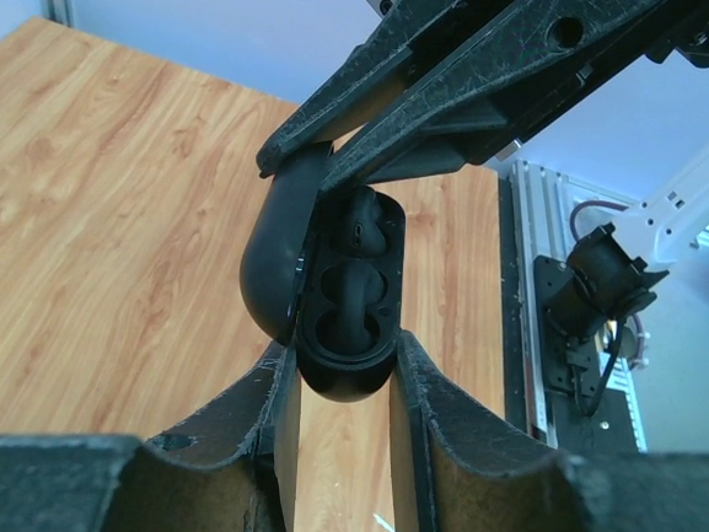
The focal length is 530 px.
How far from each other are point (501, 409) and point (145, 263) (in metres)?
0.397

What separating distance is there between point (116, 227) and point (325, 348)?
1.664 feet

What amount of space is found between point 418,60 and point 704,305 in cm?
78.6

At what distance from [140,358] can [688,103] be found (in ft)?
2.562

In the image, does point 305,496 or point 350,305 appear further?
point 305,496

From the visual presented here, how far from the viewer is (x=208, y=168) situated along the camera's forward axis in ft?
2.137

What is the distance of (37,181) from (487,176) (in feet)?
1.940

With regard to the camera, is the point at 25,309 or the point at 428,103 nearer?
the point at 428,103

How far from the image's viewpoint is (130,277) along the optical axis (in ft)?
1.731

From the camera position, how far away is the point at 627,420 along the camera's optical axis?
0.580 meters

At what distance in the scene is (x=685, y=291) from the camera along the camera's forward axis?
758mm

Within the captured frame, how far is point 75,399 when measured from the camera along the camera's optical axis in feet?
1.440

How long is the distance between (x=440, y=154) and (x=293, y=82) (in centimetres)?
68.5

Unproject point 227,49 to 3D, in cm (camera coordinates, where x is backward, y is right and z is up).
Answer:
(-78.8, -18.7, 32.0)

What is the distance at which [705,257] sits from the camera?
32.57 inches

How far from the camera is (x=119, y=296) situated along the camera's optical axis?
0.510m

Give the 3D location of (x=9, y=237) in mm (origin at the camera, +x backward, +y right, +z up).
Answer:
(-516, -338, 28)

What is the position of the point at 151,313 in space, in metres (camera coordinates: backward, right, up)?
(-0.508, -0.195, -0.046)

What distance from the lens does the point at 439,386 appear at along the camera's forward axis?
0.329ft

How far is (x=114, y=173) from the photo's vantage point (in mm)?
605

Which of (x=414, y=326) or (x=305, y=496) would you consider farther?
(x=414, y=326)

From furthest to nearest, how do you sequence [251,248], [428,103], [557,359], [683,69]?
1. [683,69]
2. [557,359]
3. [428,103]
4. [251,248]

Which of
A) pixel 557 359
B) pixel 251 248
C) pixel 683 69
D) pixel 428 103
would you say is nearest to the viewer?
pixel 251 248
